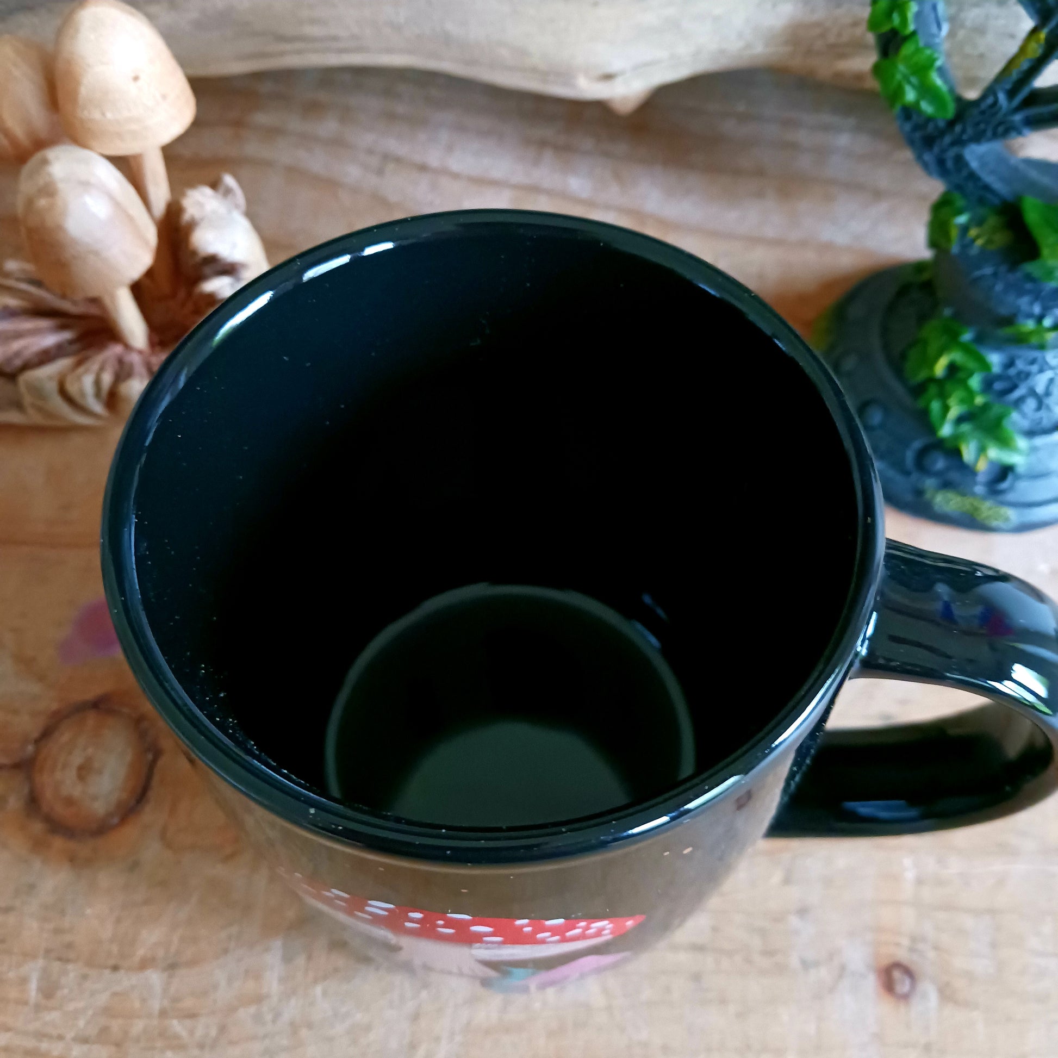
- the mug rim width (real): 8.7 centimetres
